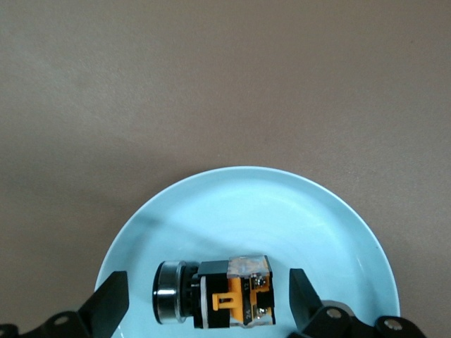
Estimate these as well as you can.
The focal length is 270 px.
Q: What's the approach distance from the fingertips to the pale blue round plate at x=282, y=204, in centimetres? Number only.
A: 1.9
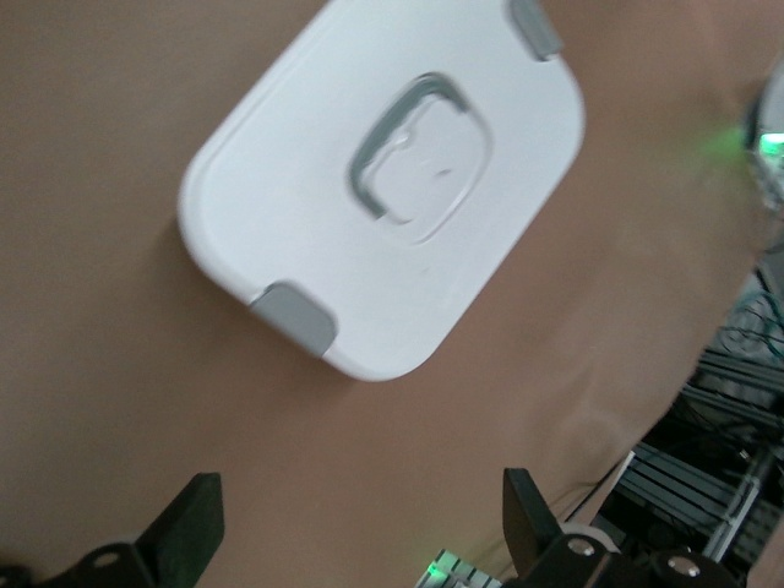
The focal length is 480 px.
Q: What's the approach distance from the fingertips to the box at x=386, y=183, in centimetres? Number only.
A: 20.4
